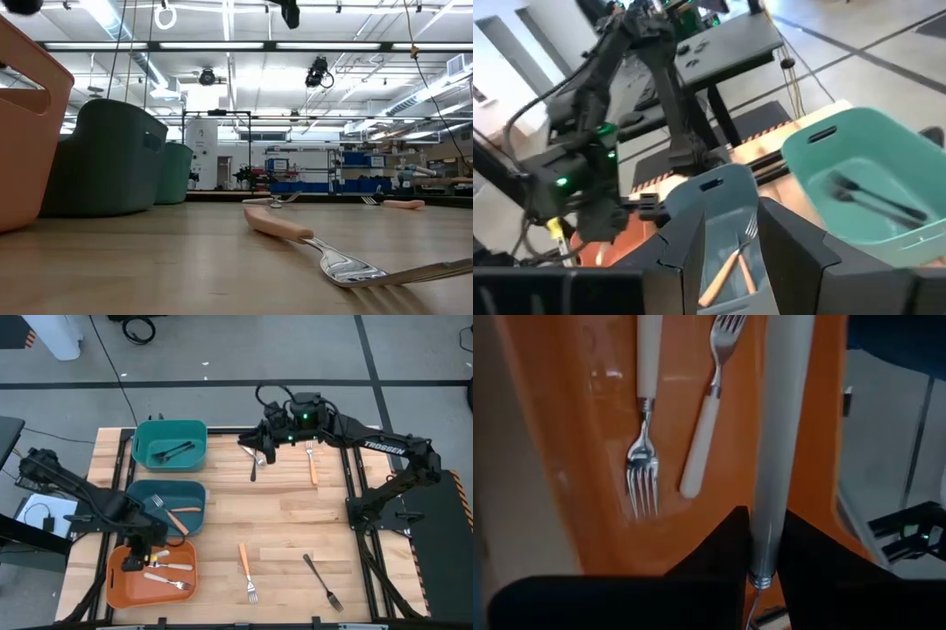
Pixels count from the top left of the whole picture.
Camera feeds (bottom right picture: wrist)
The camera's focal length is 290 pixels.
Q: Quick one: depth of the cream-handled utensil at (780, 424)? In cm, please. Spell it out.
A: seven centimetres
Q: from the fingertips, is the metal collar at (761, 583) under 1 centimetre away
A: no
Q: Determine the lateral and vertical displacement of the end effector required to align it with the cream-handled utensil at (780, 424) in the end effector's frame. In cm, please. Spell it out.
A: right zero centimetres, up four centimetres
